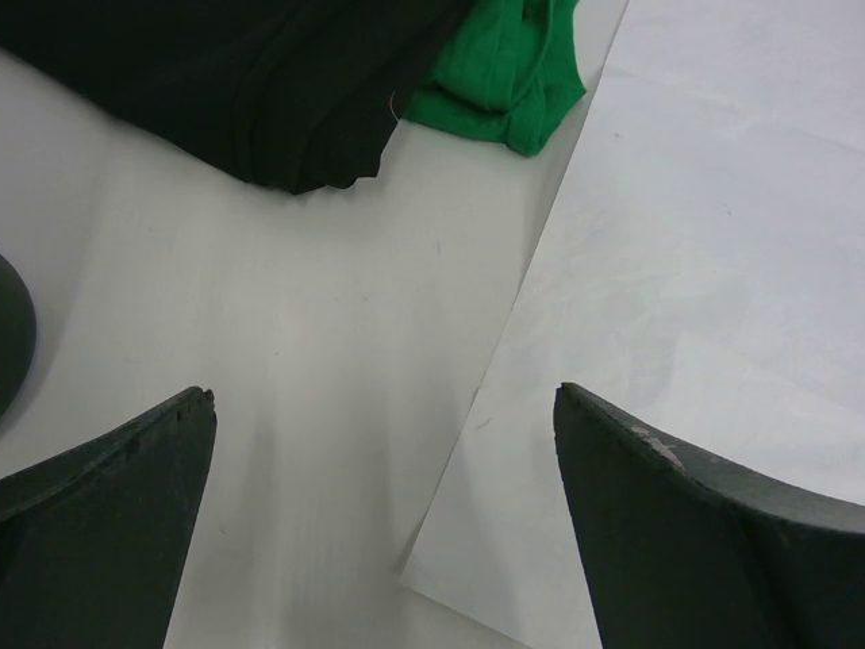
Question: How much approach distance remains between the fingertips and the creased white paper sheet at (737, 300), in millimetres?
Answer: I'd say 69 millimetres.

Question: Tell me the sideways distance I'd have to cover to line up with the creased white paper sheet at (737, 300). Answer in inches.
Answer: About 5 inches to the right.

